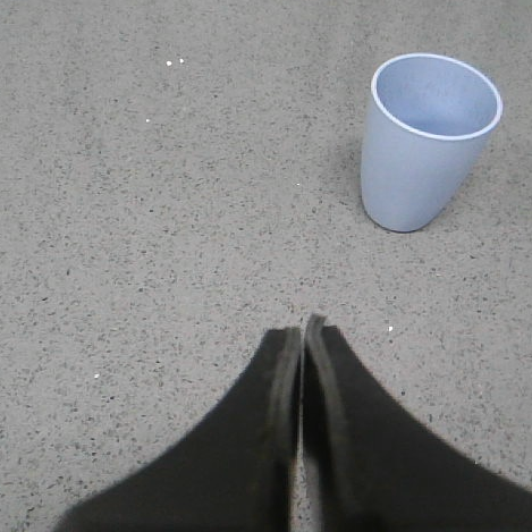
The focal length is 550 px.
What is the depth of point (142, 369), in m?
0.326
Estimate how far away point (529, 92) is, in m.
0.510
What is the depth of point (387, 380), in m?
0.334
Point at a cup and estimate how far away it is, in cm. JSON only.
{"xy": [435, 109], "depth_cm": 38.1}
